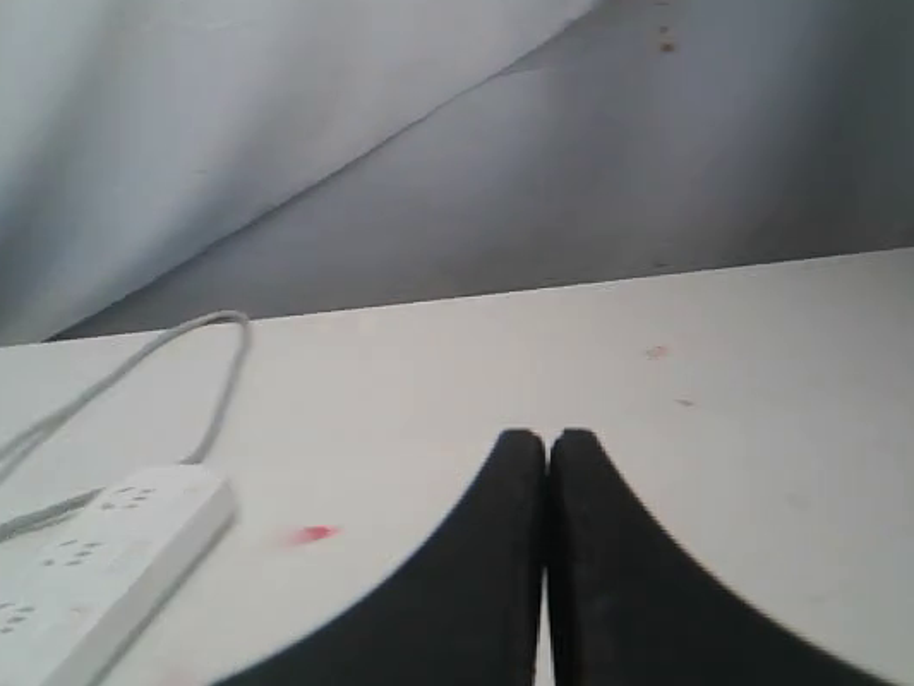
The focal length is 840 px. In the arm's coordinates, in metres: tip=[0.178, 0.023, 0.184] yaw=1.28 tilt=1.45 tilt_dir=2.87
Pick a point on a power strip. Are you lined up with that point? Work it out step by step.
Power strip: at (91, 580)
Going straight down, the gripper lands: below the image
Error right in the image ~ -0.236 m
Error up in the image ~ 0.206 m
Image right, in the arm's axes = (cos(yaw), sin(yaw)) = (cos(1.28), sin(1.28)) = (0.287, 0.958)
Image up, in the arm's axes = (-sin(yaw), cos(yaw)) = (-0.958, 0.287)
Move = error right * image right + error up * image up = -0.236 * (0.287, 0.958) + 0.206 * (-0.958, 0.287) = (-0.265, -0.167) m
New position = tip + move = (0.178, 0.023) + (-0.265, -0.167) = (-0.087, -0.144) m
Length of the move = sqrt((-0.265)**2 + (-0.167)**2) = 0.313 m
Lined up (within 0.02 m)? 0.313 >= 0.02, so no
